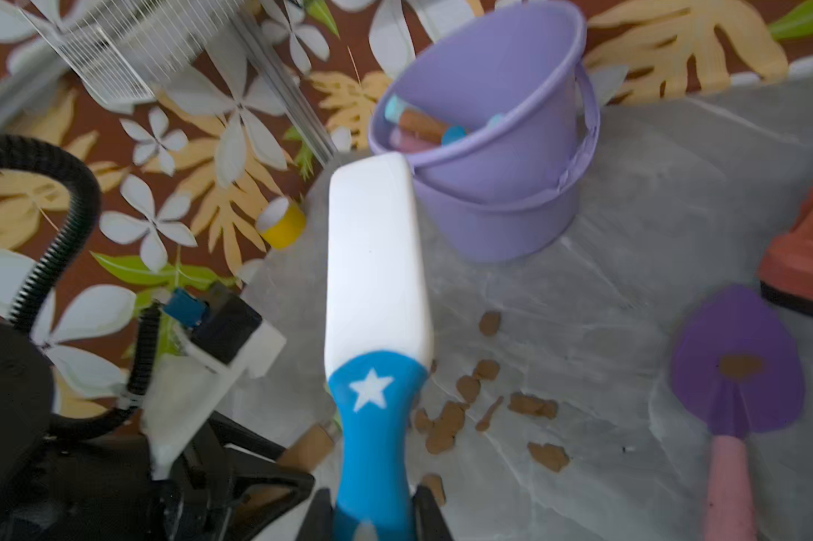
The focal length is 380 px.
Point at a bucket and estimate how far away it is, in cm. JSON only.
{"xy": [493, 183], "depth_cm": 33.4}
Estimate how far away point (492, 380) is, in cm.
37.1
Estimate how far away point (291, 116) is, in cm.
81.0
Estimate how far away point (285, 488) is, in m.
0.241
